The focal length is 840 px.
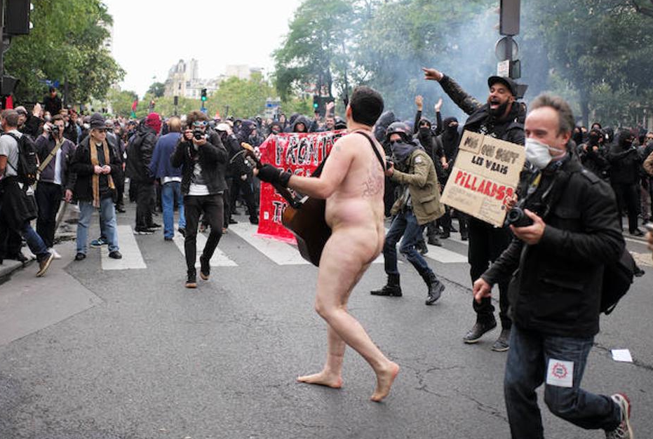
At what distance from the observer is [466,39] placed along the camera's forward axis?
147 feet

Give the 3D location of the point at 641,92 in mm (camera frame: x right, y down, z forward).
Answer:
(14420, -5834, 38699)

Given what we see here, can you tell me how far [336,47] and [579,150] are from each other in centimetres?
4936

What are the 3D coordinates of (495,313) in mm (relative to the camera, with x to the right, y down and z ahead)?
(1673, 932, 8439)

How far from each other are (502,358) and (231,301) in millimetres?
3071

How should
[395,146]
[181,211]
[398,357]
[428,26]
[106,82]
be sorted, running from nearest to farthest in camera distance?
[398,357] < [395,146] < [181,211] < [428,26] < [106,82]

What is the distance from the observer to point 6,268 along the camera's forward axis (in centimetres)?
1011

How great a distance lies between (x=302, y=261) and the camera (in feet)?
37.2

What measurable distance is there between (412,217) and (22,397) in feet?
15.2

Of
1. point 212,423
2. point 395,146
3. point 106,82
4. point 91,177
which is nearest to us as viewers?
point 212,423

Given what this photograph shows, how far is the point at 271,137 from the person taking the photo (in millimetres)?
14278

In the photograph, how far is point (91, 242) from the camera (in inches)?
506

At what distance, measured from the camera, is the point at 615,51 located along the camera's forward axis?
120ft

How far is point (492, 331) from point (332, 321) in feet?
8.86

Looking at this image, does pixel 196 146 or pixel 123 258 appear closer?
pixel 196 146

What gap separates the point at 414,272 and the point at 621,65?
29.6 meters

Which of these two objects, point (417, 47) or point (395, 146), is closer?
point (395, 146)

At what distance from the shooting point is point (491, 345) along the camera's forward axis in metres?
6.87

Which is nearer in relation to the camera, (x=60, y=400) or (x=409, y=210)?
(x=60, y=400)

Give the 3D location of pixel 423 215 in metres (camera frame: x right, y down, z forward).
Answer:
(0.96, -0.04, 8.37)

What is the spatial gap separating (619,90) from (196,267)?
3799cm

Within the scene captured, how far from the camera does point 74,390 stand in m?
5.42

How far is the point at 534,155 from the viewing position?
3810mm
